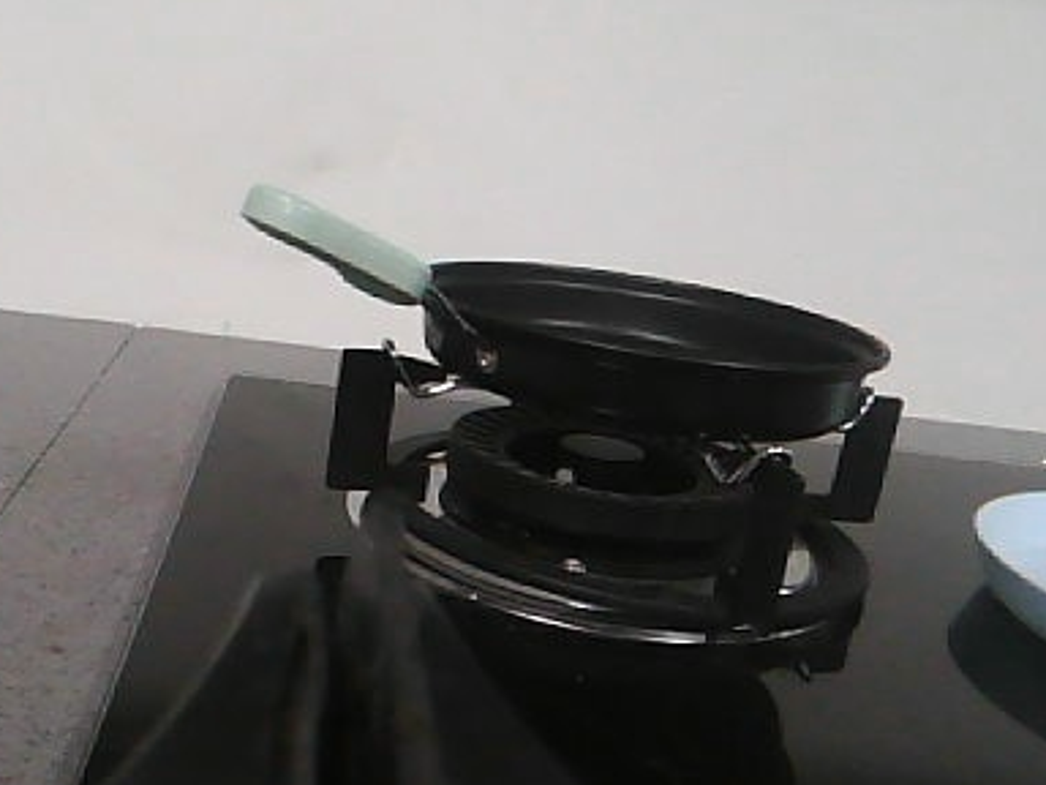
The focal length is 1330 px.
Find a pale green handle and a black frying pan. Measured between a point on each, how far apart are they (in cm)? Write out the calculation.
Pale green handle: at (385, 271), depth ≈ 38.3 cm
Black frying pan: at (589, 347), depth ≈ 38.9 cm
Offset across the image ≈ 6.4 cm
Depth offset = 38.9 - 38.3 = 0.6 cm
Total distance = sqrt(offset across the image^2 + depth offset^2) = sqrt(6.4^2 + 0.6^2) = 6.4 cm
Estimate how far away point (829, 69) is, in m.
0.711
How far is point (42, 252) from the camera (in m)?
0.738
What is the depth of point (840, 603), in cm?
43.5
